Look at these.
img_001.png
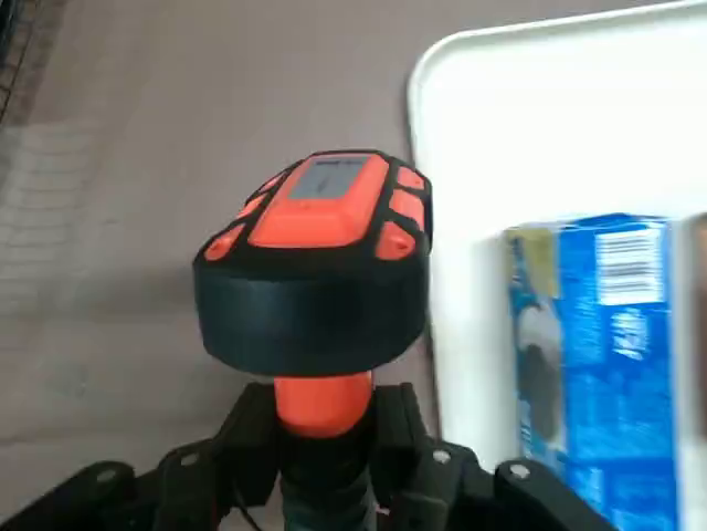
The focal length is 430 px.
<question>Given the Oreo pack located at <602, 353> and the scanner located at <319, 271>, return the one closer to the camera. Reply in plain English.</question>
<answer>I'd say the scanner.</answer>
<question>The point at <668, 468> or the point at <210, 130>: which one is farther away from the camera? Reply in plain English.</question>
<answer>It's the point at <210, 130>.</answer>
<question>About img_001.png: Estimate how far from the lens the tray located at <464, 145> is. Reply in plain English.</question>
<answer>About 0.244 m from the camera.</answer>
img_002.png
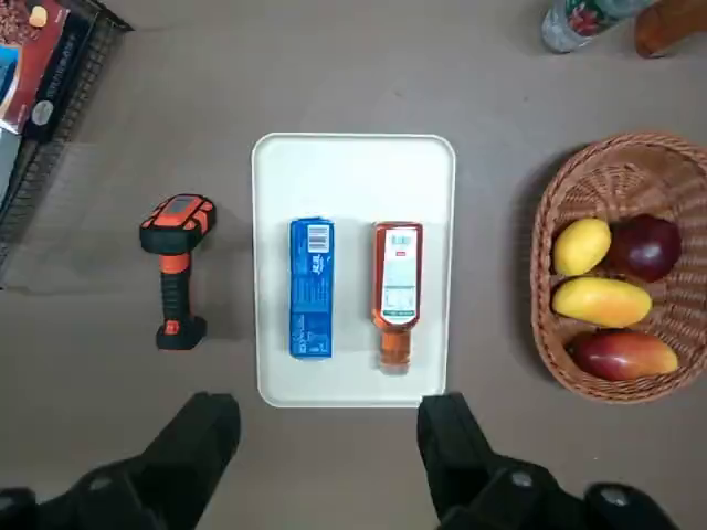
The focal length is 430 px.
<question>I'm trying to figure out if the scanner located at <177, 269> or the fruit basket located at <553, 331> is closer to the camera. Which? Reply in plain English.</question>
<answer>The scanner, it seems.</answer>
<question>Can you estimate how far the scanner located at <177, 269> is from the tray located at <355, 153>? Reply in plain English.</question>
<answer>0.266 m or so.</answer>
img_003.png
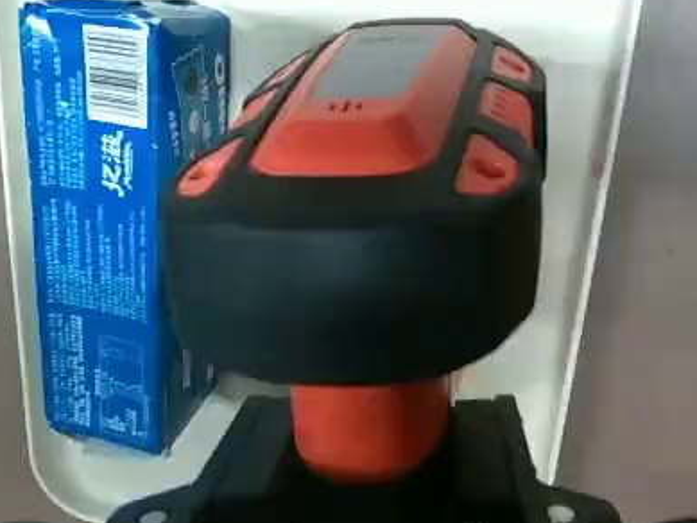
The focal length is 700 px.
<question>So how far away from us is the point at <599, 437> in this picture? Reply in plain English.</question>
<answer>Somewhere near 0.298 m.</answer>
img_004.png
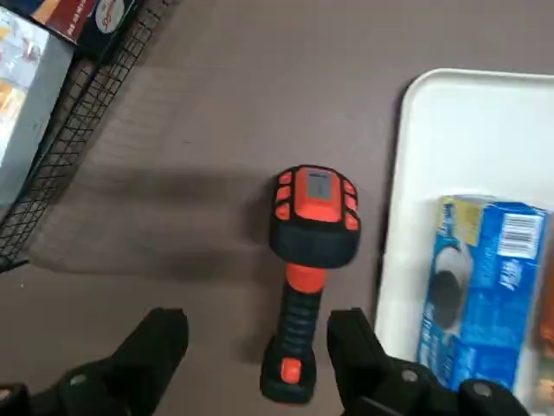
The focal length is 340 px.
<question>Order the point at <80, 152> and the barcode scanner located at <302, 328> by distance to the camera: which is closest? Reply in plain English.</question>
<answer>I'd say the barcode scanner located at <302, 328>.</answer>
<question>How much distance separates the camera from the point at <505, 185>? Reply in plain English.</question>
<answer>About 0.309 m from the camera.</answer>
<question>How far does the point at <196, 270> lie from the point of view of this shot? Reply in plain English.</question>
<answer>Depth: 0.335 m.</answer>
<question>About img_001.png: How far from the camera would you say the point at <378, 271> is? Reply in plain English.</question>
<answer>The point at <378, 271> sits about 0.084 m away.</answer>
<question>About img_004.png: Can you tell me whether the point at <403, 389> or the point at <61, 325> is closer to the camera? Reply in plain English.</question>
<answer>The point at <403, 389> is the nearer one.</answer>
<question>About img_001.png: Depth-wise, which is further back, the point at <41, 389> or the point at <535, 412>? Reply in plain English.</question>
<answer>The farther one is the point at <41, 389>.</answer>
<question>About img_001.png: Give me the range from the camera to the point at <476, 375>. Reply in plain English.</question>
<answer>About 0.255 m from the camera.</answer>
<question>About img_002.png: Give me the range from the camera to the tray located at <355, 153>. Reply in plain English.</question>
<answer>Estimated at 0.563 m.</answer>
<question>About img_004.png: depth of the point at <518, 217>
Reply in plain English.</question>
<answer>About 0.256 m.</answer>
